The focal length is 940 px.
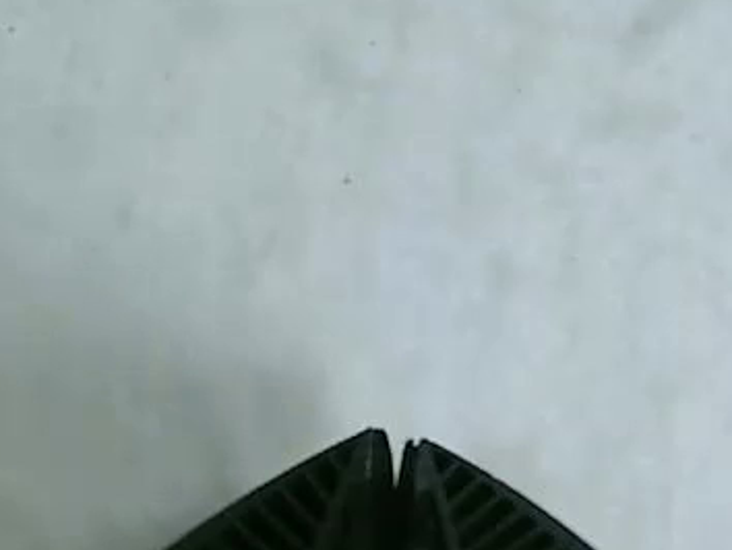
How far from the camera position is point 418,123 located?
179 millimetres

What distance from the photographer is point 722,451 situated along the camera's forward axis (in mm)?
185

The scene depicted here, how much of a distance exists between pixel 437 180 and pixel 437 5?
0.035 m

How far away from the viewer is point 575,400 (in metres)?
0.179

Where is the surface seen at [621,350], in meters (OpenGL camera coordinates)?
(0.050, -0.015, -0.183)

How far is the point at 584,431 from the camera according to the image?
17.9cm

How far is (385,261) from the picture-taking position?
0.174m

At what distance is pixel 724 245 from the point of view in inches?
7.57

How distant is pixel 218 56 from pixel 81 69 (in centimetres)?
2.4

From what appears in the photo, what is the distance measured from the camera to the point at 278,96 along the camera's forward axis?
0.173 meters

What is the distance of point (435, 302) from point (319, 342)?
2.3 cm

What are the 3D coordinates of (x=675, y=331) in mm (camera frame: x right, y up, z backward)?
(62, -11, -187)

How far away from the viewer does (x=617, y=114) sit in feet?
0.622

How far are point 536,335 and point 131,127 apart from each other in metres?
0.084

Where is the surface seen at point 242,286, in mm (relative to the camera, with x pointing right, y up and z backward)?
(-22, -2, -167)

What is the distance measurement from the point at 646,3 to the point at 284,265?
9.5 centimetres

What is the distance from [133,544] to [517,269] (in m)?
0.085

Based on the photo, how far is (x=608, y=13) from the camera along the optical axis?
0.192m
